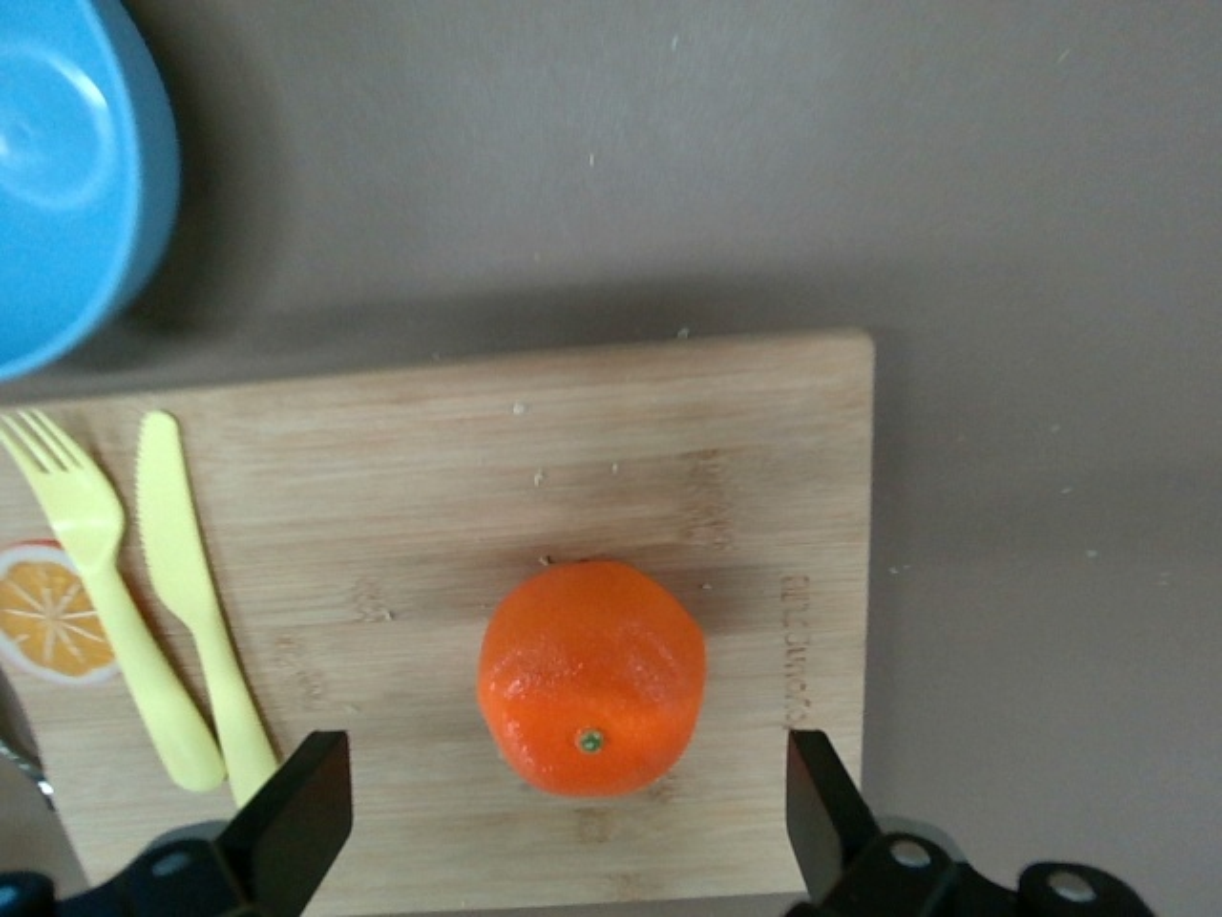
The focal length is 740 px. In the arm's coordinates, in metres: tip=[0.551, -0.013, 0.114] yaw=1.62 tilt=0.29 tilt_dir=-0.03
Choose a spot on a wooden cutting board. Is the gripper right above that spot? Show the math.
Wooden cutting board: pixel (480, 497)
Spot straight below the gripper: (587, 588)
Error right in the image ≈ -0.038 m
Error up in the image ≈ 0.017 m
Image right, in the arm's axes = (cos(yaw), sin(yaw)) = (cos(1.62), sin(1.62)) = (-0.049, 0.999)
Image up, in the arm's axes = (-sin(yaw), cos(yaw)) = (-0.999, -0.049)
Move = error right × image right + error up × image up = -0.038 × (-0.049, 0.999) + 0.017 × (-0.999, -0.049) = (-0.015, -0.039) m
Target = tip + move = (0.551, -0.013) + (-0.015, -0.039) = (0.536, -0.052) m
Length of the move = √((-0.015)² + (-0.039)²) = 0.042 m
Lined up (within 0.02 m)? 0.042 ≥ 0.02, so no
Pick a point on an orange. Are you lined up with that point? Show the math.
Orange: pixel (589, 677)
Spot straight below the gripper: (587, 588)
Error right in the image ≈ 0.001 m
Error up in the image ≈ -0.017 m
Image right, in the arm's axes = (cos(yaw), sin(yaw)) = (cos(1.62), sin(1.62)) = (-0.049, 0.999)
Image up, in the arm's axes = (-sin(yaw), cos(yaw)) = (-0.999, -0.049)
Move = error right × image right + error up × image up = 0.001 × (-0.049, 0.999) + (-0.017) × (-0.999, -0.049) = (0.017, 0.002) m
Target = tip + move = (0.551, -0.013) + (0.017, 0.002) = (0.568, -0.011) m
Length of the move = √(0.017² + 0.002²) = 0.017 m
Lined up (within 0.02 m)? 0.017 < 0.02, so yes
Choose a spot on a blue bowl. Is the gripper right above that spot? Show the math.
Blue bowl: pixel (67, 172)
Spot straight below the gripper: (587, 588)
Error right in the image ≈ -0.150 m
Error up in the image ≈ 0.123 m
Image right, in the arm's axes = (cos(yaw), sin(yaw)) = (cos(1.62), sin(1.62)) = (-0.049, 0.999)
Image up, in the arm's axes = (-sin(yaw), cos(yaw)) = (-0.999, -0.049)
Move = error right × image right + error up × image up = -0.150 × (-0.049, 0.999) + 0.123 × (-0.999, -0.049) = (-0.116, -0.156) m
Target = tip + move = (0.551, -0.013) + (-0.116, -0.156) = (0.435, -0.169) m
Length of the move = √((-0.116)² + (-0.156)²) = 0.194 m
Lined up (within 0.02 m)? 0.194 ≥ 0.02, so no
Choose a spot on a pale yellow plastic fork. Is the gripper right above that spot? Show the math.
Pale yellow plastic fork: pixel (96, 595)
Spot straight below the gripper: (587, 588)
Error right in the image ≈ -0.174 m
Error up in the image ≈ -0.014 m
Image right, in the arm's axes = (cos(yaw), sin(yaw)) = (cos(1.62), sin(1.62)) = (-0.049, 0.999)
Image up, in the arm's axes = (-sin(yaw), cos(yaw)) = (-0.999, -0.049)
Move = error right × image right + error up × image up = -0.174 × (-0.049, 0.999) + (-0.014) × (-0.999, -0.049) = (0.023, -0.173) m
Target = tip + move = (0.551, -0.013) + (0.023, -0.173) = (0.574, -0.186) m
Length of the move = √(0.023² + (-0.173)²) = 0.175 m
Lined up (within 0.02 m)? 0.175 ≥ 0.02, so no
